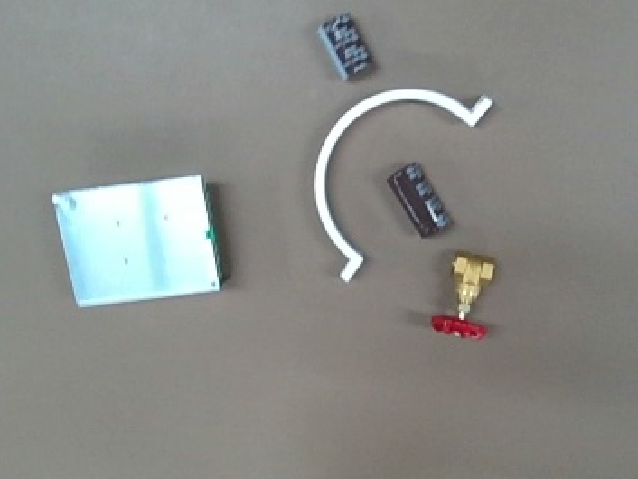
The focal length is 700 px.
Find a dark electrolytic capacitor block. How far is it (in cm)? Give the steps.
Pixel: (412, 188)
Edges: (401, 170), (439, 232)
Apparent size = √((439 − 401)² + (232 − 170)²) = 73 px
Real size ≈ 6.2 cm
Distance from the camera = focal length × real size ÷ apparent size = 700 × 6.2 ÷ 73 = 59.5 cm
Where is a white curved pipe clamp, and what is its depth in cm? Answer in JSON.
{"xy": [407, 94], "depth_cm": 59.7}
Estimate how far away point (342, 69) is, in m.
0.581
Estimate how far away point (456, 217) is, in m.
0.631
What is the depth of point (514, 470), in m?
0.686
